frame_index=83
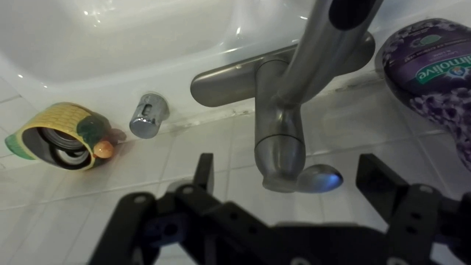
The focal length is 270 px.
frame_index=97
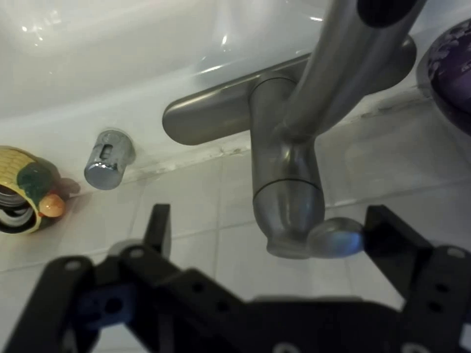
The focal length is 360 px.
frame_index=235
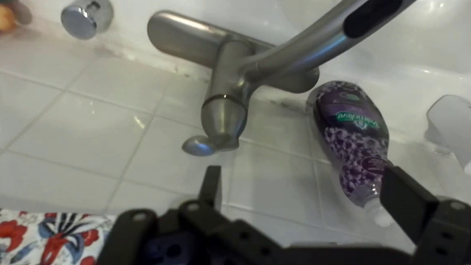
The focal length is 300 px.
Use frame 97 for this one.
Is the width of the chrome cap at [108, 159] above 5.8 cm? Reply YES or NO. NO
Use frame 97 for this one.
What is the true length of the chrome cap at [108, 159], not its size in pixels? about 7.4 cm
